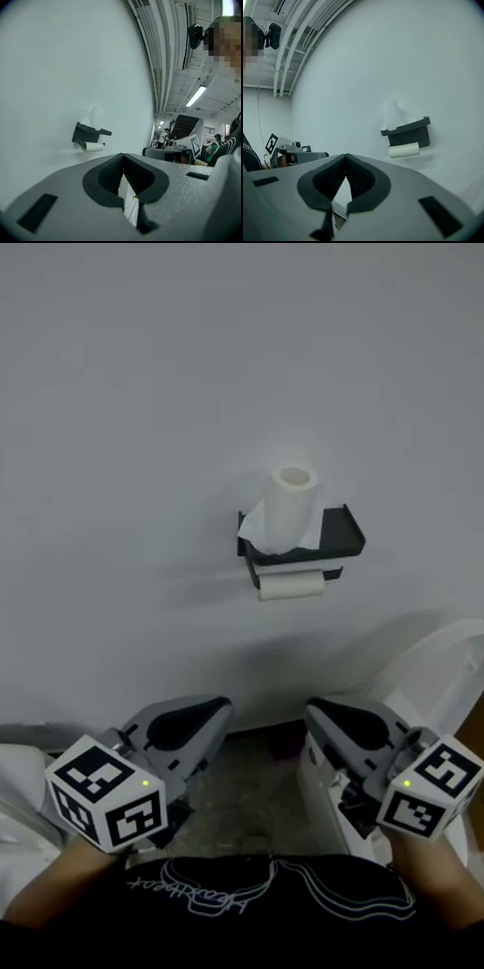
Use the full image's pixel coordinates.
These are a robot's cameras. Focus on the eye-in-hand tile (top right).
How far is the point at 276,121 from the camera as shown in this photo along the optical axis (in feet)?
3.757

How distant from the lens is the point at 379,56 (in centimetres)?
36.1

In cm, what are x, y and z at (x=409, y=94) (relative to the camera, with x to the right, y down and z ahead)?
(20.3, -10.7, 31.5)

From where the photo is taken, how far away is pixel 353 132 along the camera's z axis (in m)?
0.467

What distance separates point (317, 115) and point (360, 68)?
59.3cm

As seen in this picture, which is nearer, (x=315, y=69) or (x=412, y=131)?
(x=412, y=131)

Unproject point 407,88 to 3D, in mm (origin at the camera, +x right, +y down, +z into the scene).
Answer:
(198, -135, 317)

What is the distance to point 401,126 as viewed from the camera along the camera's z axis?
0.252 m

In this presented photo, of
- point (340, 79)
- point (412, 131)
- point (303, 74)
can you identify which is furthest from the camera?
point (303, 74)

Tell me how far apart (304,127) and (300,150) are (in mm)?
983

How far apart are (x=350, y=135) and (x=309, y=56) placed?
152.9 centimetres

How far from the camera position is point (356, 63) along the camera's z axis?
43.4 cm

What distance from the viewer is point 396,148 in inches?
10.39

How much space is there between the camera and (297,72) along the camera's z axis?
0.994 m

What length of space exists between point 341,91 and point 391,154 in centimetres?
48.1

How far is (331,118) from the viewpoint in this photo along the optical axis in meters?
0.570

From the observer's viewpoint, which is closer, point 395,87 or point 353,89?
point 395,87

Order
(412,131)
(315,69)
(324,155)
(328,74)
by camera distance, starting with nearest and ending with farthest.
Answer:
(324,155) → (412,131) → (328,74) → (315,69)

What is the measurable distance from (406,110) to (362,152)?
1.026 feet

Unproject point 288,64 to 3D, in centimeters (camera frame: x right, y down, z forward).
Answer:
(-123.0, -98.0, 74.9)

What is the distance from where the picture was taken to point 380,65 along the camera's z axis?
1.197ft

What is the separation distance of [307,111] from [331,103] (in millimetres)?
544

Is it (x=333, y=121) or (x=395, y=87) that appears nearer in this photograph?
(x=395, y=87)
